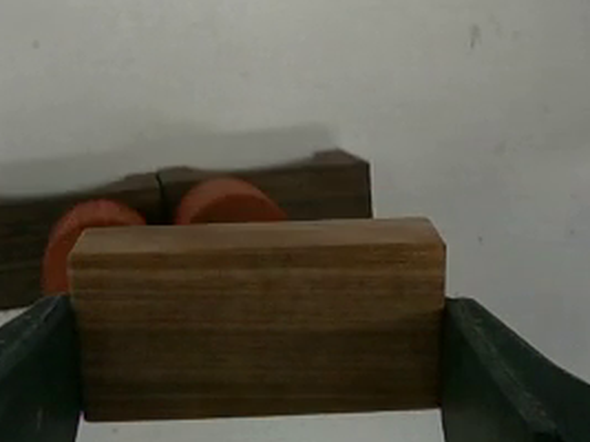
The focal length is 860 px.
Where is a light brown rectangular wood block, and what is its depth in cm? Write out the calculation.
Pixel: (246, 319)
Edges: (256, 223), (263, 413)
Apparent size = sqrt((263 - 256)^2 + (413 - 223)^2) = 190 px
True size: about 3.2 cm
Depth = focal length * true size / apparent size = 860 * 3.2 / 190 = 14.5 cm
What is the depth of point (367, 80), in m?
0.286
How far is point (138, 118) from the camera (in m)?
0.266
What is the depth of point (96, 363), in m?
0.138
